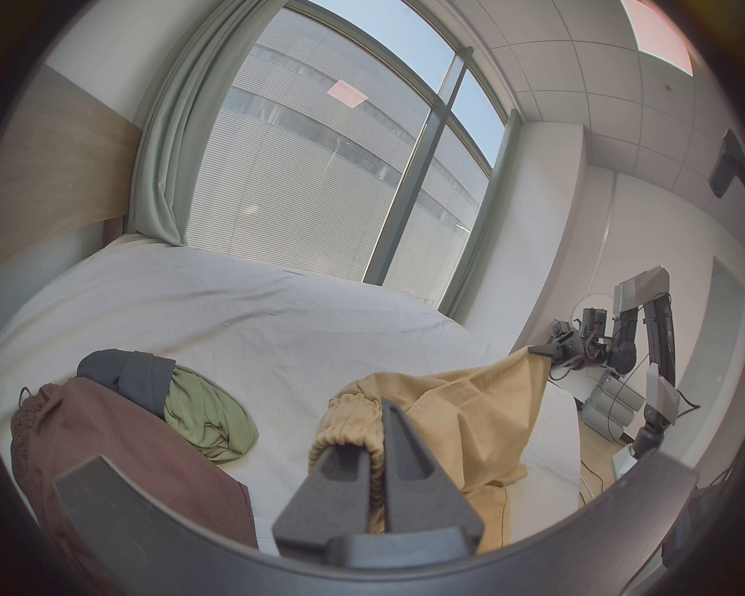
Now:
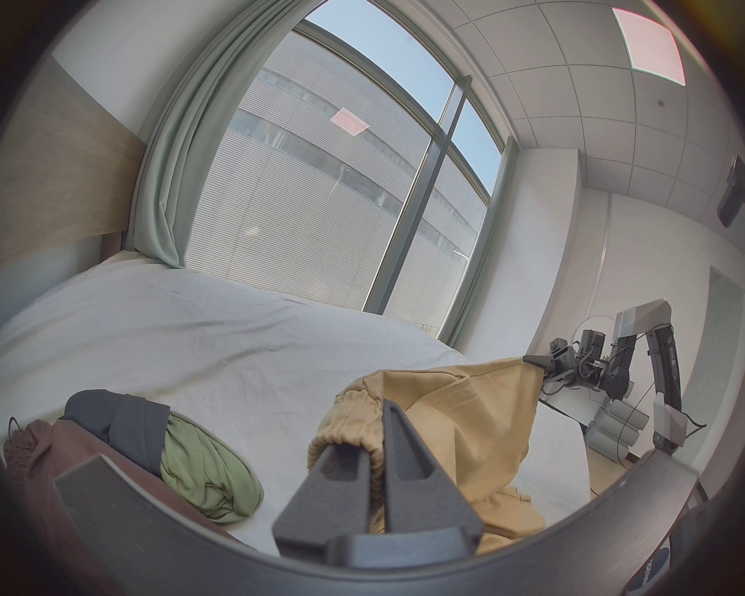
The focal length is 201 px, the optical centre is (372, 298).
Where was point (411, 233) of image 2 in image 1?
[409, 204]
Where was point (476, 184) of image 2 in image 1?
[477, 156]
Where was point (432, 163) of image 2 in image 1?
[431, 133]
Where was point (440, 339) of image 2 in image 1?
[440, 310]
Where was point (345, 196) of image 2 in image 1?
[342, 169]
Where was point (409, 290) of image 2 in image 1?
[409, 261]
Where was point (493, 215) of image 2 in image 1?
[495, 187]
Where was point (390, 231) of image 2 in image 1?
[389, 203]
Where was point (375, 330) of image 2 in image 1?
[373, 298]
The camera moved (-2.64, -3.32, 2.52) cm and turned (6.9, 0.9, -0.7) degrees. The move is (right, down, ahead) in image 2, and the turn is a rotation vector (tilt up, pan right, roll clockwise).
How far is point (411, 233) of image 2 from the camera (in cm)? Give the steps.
Same point in image 1: (409, 204)
Lens distortion: small
Without the rotation = (409, 204) rotated by (-6.9, -0.9, 0.7) degrees = (405, 233)
Parallax in x = 405 - 411 = -6 px, too small to triangulate
Depth by eye ≈ 146.6 cm
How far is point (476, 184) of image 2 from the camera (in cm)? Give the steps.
Same point in image 1: (477, 156)
Lens distortion: too large to triangulate
Depth by eye ≈ 181.0 cm
